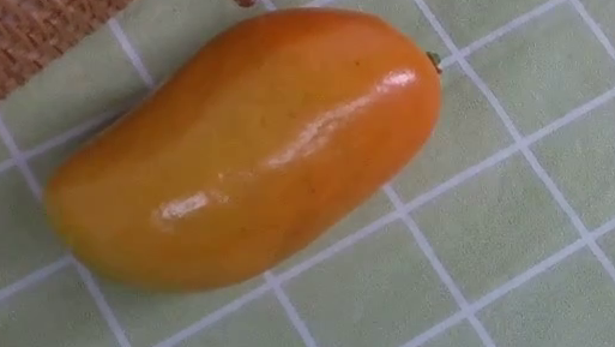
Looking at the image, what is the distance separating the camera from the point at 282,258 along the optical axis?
1.020 feet

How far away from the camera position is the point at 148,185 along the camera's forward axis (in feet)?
0.957

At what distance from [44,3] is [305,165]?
0.098 meters

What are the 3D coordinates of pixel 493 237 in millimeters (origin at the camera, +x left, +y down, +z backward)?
(-60, 20, -346)

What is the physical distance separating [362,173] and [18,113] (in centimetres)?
12.0

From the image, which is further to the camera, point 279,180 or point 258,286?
point 258,286

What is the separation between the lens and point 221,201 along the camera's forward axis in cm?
29.1

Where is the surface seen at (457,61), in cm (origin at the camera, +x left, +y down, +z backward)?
(-5.2, -3.9, -37.4)

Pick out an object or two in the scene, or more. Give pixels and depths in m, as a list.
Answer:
- glossy orange-yellow mango (247, 148): 0.292 m

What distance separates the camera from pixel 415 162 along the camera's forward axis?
1.170 ft

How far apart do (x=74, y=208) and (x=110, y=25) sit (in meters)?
0.095

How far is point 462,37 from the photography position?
0.378 m

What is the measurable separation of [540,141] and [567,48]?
39 millimetres

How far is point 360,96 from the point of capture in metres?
0.300

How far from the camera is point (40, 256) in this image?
1.110ft

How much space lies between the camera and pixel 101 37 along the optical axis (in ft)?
1.212

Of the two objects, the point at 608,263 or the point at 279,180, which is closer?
the point at 279,180
